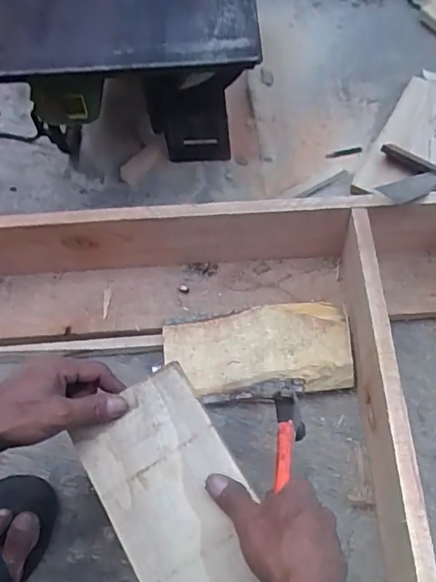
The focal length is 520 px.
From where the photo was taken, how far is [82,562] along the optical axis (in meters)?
0.55

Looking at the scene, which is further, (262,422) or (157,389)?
(262,422)

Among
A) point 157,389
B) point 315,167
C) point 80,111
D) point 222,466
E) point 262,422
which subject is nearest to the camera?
point 222,466

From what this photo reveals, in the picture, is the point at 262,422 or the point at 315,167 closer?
the point at 262,422

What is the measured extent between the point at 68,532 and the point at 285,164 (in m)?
0.59

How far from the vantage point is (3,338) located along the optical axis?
685 millimetres

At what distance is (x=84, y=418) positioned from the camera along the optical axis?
460mm

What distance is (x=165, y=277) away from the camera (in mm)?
711

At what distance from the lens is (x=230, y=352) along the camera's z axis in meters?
0.64

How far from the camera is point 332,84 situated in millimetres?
917

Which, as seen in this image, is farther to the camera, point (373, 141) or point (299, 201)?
point (373, 141)

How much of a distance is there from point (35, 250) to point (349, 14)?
0.79 metres

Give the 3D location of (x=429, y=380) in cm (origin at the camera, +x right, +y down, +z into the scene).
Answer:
(26.6, 11.2, 62.6)

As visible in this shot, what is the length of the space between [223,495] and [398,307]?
375mm

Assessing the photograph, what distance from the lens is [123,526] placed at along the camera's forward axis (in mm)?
441

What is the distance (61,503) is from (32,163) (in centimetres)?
52.4

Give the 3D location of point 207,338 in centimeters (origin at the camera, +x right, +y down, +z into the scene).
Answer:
(-1.2, 6.1, 64.7)

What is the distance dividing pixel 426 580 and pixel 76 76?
0.62m

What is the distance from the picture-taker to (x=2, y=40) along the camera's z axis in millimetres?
640

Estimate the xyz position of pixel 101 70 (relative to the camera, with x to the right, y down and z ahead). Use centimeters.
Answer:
(-12.4, -23.6, 60.9)

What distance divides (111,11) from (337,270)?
427mm

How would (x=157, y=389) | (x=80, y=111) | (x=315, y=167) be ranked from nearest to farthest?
(x=157, y=389) < (x=80, y=111) < (x=315, y=167)

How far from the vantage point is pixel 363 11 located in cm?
104.2
